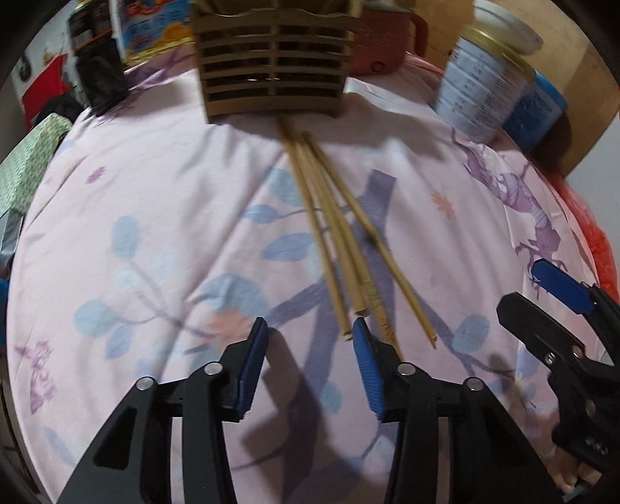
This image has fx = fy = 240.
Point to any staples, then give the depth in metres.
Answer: no staples in view
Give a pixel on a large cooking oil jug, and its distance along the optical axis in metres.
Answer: large cooking oil jug not visible
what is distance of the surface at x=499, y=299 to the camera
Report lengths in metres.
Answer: 0.156
